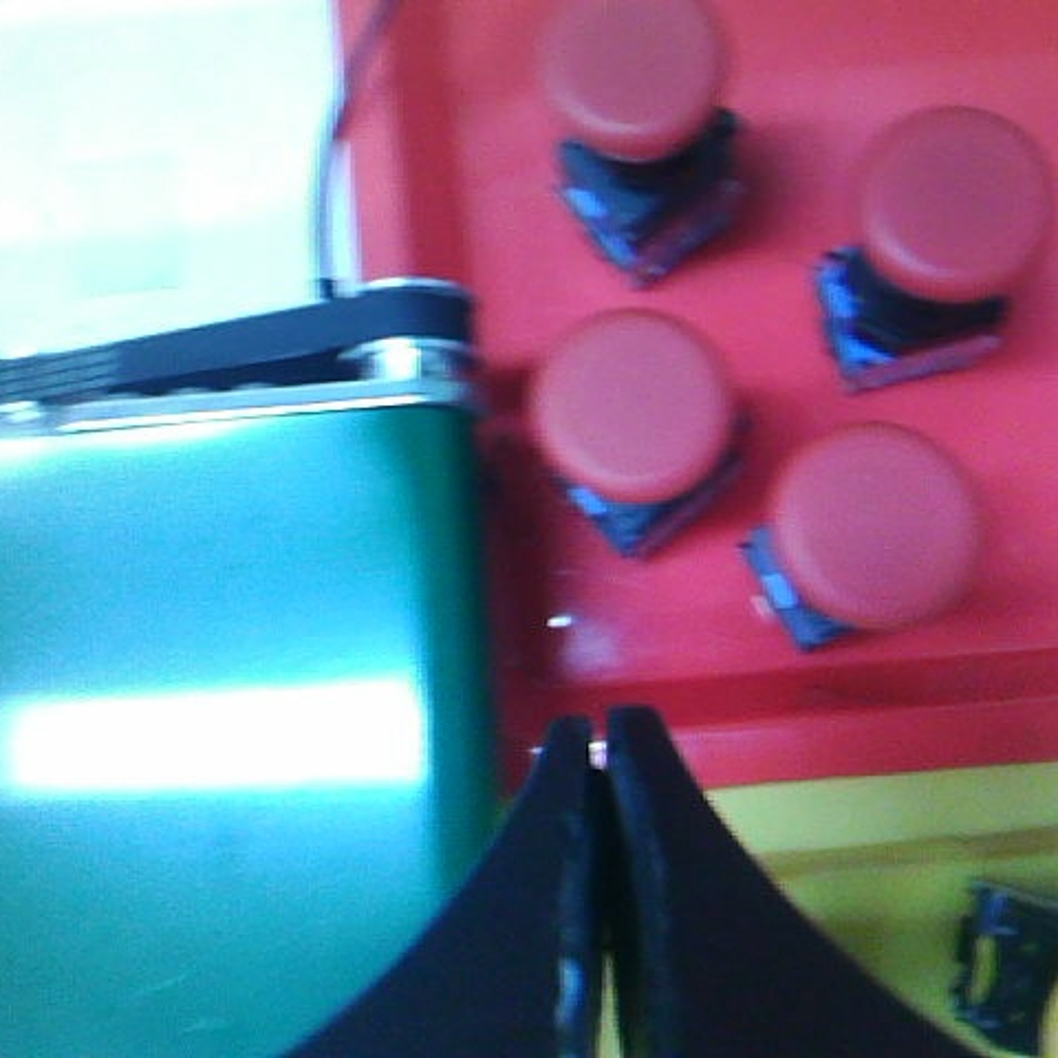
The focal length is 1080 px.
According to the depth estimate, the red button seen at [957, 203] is 206 mm from the camera.
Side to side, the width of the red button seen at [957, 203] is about 35 mm.
